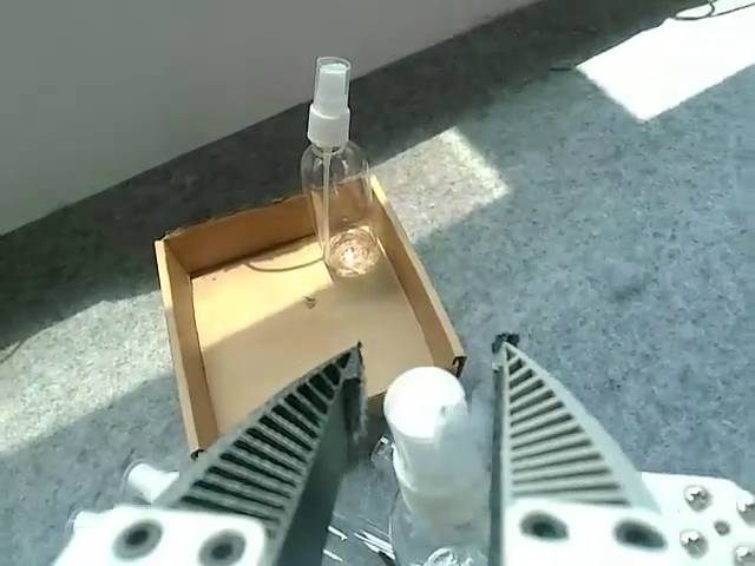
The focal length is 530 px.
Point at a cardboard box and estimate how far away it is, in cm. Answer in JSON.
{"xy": [257, 311], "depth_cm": 36.3}
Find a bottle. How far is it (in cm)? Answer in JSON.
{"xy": [336, 188], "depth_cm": 32.0}
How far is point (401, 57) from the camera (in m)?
0.51
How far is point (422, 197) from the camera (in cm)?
41.4
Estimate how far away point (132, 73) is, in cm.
38.6
